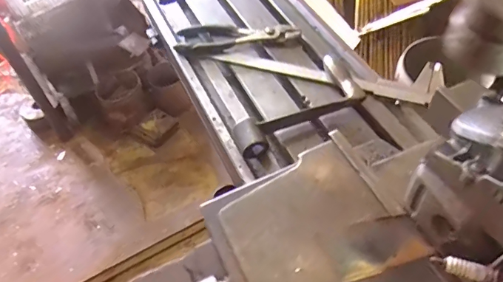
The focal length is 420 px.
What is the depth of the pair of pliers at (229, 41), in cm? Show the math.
Opposite edges: (176, 34), (300, 34)
Real size across the line of sight ≈ 20.0 cm
Apparent size = 300 - 176 = 124 px
Distance from the camera = focal length * real size / apparent size = 420 * 20.0 / 124 = 67.7 cm
